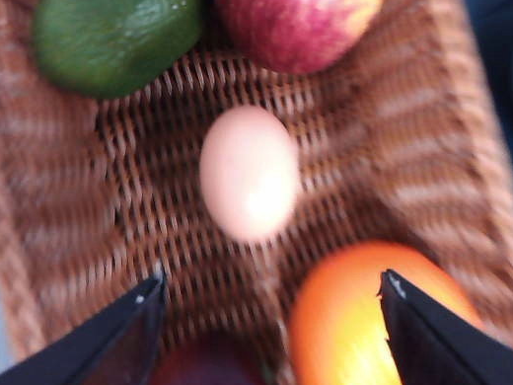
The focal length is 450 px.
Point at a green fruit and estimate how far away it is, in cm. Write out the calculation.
Position in the image: (119, 15)
Edges: (34, 19), (203, 19)
Span in pixels = 203 - 34 = 169 px
Real span ≈ 6.5 cm
Depth = focal length · real span / span in pixels = 450 · 6.5 / 169 = 17.3 cm
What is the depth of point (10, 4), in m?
0.185
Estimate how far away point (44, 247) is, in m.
0.170
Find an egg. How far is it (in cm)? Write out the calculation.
Position in the image: (249, 158)
Edges: (244, 105), (254, 240)
Span in pixels = √((254 - 244)² + (240 - 105)²) = 135 px
Real span ≈ 5.9 cm
Depth = focal length · real span / span in pixels = 450 · 5.9 / 135 = 19.7 cm
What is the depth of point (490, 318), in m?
0.193
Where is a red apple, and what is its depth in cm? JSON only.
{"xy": [297, 2], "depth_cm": 16.2}
